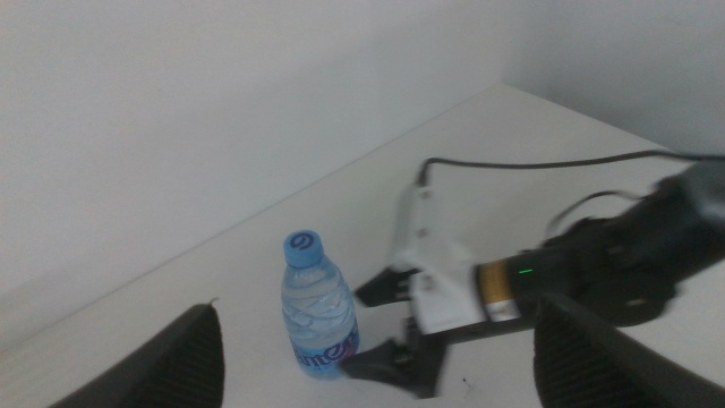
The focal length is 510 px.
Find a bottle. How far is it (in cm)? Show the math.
Location: (318, 312)
Edge pixels: (282, 309), (353, 299)
Size in pixels = sqrt((353 - 282)^2 + (309 - 299)^2) = 72 px
Actual size: about 6.5 cm
Distance = focal length * actual size / size in pixels = 510 * 6.5 / 72 = 46.0 cm
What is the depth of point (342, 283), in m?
0.456
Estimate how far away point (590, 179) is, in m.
0.685
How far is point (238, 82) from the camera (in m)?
0.602
